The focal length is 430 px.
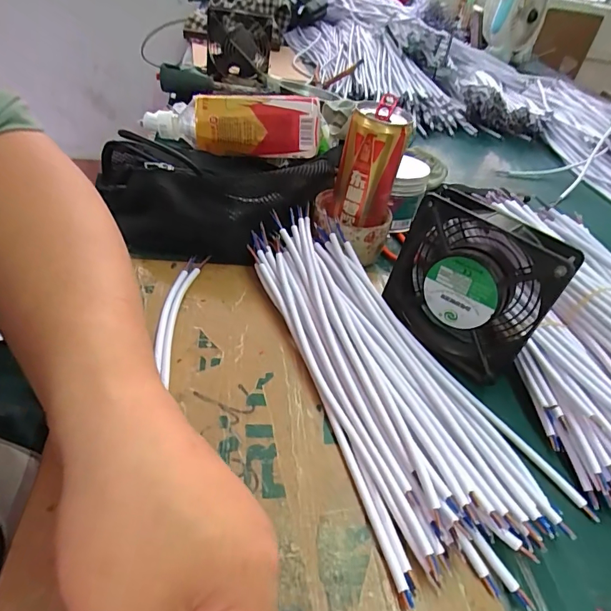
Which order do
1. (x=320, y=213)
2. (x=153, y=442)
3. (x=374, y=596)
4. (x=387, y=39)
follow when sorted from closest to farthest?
(x=153, y=442), (x=374, y=596), (x=320, y=213), (x=387, y=39)

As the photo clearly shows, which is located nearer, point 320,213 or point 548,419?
point 548,419

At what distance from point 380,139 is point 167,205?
0.675 feet

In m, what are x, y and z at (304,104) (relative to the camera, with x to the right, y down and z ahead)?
(-0.001, -0.222, 0.480)

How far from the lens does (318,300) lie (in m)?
0.367

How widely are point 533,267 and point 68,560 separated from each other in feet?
1.017

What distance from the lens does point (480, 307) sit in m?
0.339

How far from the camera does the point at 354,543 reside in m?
0.251

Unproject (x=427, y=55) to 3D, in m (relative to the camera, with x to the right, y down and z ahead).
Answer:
(0.281, -0.577, 1.003)

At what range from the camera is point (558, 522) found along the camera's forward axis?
26.9 cm

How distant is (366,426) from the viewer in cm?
29.5

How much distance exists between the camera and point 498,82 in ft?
3.385

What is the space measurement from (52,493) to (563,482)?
1.068ft

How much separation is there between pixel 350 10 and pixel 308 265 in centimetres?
97.2

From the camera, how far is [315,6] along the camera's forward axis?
1.136 meters

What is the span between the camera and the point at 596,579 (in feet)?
0.848

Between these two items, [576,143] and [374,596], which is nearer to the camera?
[374,596]

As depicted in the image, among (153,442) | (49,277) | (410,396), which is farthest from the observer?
(410,396)

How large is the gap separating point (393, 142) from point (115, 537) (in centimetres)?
36.5

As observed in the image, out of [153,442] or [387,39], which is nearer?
[153,442]

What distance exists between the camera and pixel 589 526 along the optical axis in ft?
0.928

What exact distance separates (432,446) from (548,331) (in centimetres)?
16.9

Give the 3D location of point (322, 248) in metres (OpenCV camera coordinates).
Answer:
(0.017, -0.054, 0.418)
